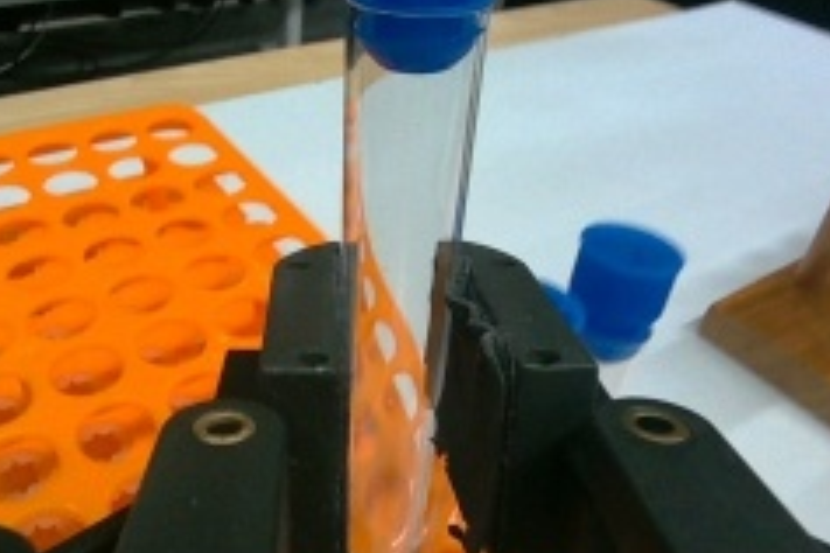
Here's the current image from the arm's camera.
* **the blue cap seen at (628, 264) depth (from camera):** 4.6 inches
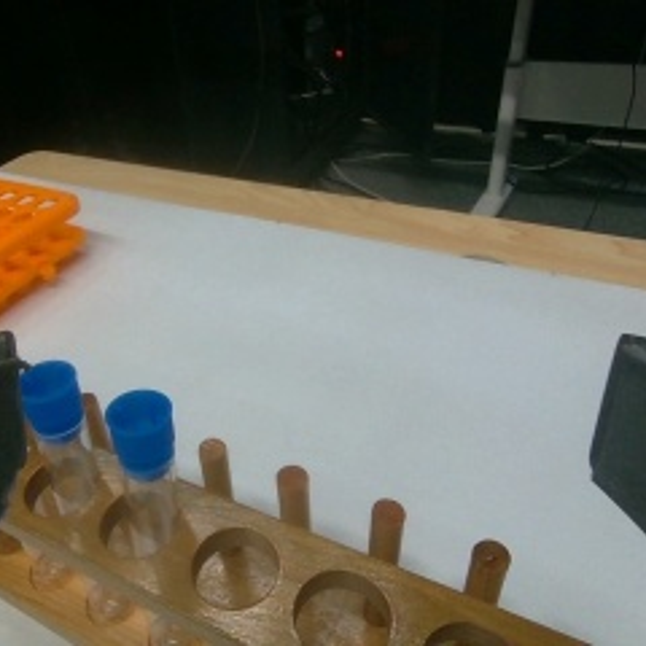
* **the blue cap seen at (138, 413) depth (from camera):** 5.7 inches
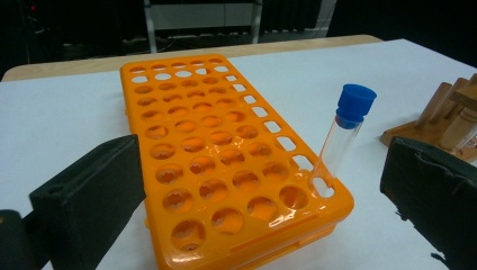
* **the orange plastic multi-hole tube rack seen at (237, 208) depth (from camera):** 5.7 inches
